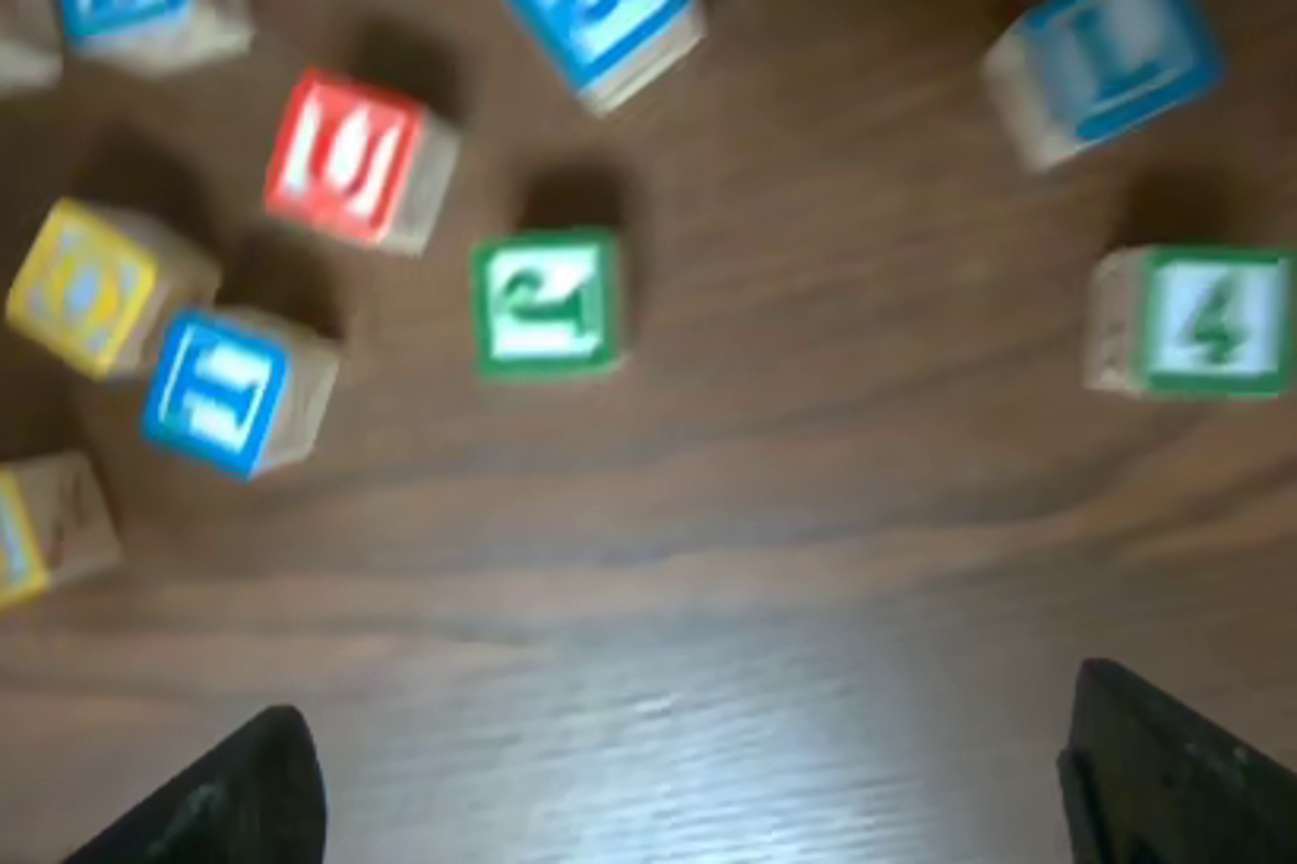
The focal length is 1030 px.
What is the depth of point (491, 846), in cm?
26.9
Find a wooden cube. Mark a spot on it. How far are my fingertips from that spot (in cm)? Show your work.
Where the fingertips would meet: at (658, 774), depth: about 9.5 cm
Wooden cube: at (112, 273), depth: about 23.6 cm
Ahead = object depth - fingertip depth = 23.6 - 9.5 = 14.1 cm
Right of the fingertips: about -12.6 cm
Down from the fingertips: about -6.3 cm
Total distance = sqrt(ahead^2 + right^2 + down^2) = sqrt(14.1^2 + (-12.6)^2 + (-6.3)^2) = 19.9 cm
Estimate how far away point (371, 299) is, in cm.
26.0
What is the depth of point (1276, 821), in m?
0.065
